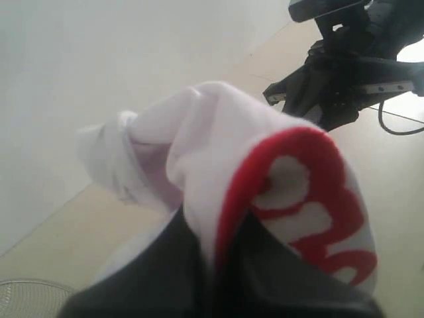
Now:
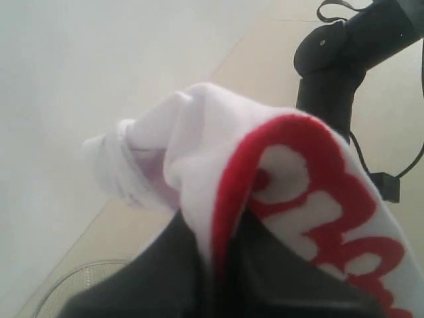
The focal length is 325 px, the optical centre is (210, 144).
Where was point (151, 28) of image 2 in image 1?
[127, 56]
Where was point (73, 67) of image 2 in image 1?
[40, 78]
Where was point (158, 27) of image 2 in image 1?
[135, 56]
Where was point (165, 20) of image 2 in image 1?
[143, 51]
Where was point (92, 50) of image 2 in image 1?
[64, 64]
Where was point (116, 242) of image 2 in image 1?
[46, 263]
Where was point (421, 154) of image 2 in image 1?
hidden
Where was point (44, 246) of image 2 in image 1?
out of view
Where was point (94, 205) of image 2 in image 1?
[30, 219]
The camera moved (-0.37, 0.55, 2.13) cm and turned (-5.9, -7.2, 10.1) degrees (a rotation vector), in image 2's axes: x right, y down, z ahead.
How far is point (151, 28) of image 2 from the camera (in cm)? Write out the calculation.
In image 1: (127, 56)
Lens distortion: small
Without the rotation = (127, 56) rotated by (5.9, 7.2, -10.1) degrees = (150, 35)
Shift in y = 35 - 28 = 7 px, too small to triangulate
Estimated depth ≈ 69.4 cm
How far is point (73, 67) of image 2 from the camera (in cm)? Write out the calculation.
In image 1: (40, 78)
Lens distortion: small
Without the rotation = (40, 78) rotated by (5.9, 7.2, -10.1) degrees = (75, 74)
Shift in y = 74 - 67 = 7 px, too small to triangulate
Estimated depth ≈ 57.6 cm
